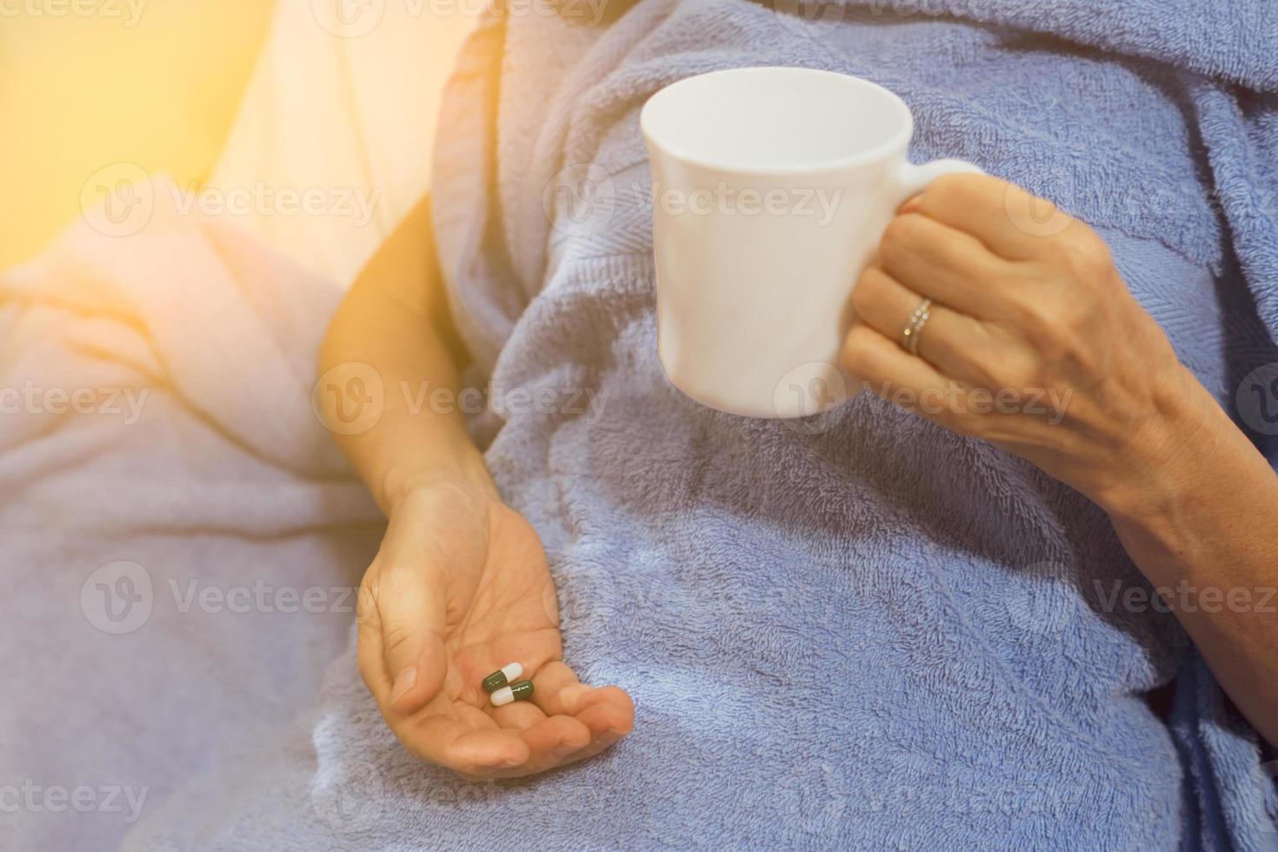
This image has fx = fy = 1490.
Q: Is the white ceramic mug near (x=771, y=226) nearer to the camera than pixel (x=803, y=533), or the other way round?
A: the white ceramic mug near (x=771, y=226)
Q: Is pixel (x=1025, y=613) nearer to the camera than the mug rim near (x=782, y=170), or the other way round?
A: the mug rim near (x=782, y=170)
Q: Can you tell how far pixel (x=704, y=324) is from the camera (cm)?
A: about 48.0cm
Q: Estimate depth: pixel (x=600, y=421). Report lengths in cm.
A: about 63.4cm
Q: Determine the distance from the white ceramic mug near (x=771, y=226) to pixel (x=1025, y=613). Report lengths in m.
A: about 0.196m
